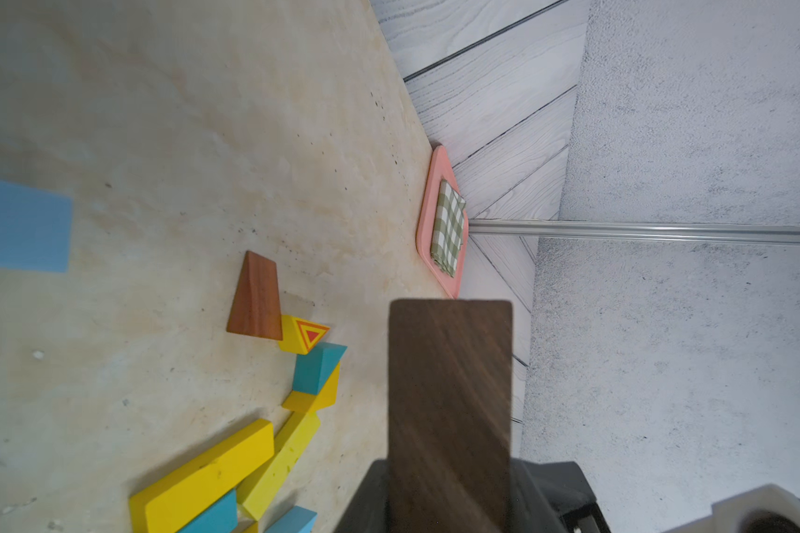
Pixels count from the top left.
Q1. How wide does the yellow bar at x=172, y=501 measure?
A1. 33 mm

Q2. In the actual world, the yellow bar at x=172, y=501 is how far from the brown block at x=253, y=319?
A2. 112 mm

